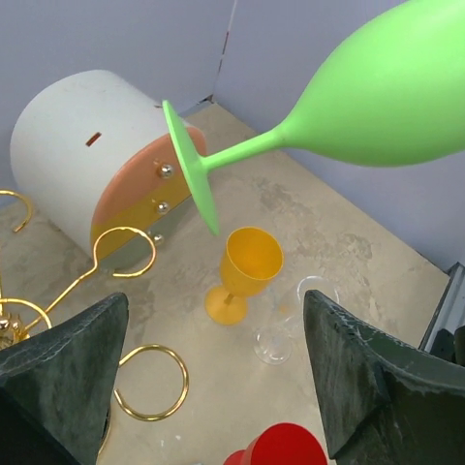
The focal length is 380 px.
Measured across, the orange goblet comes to 6.7 centimeters.
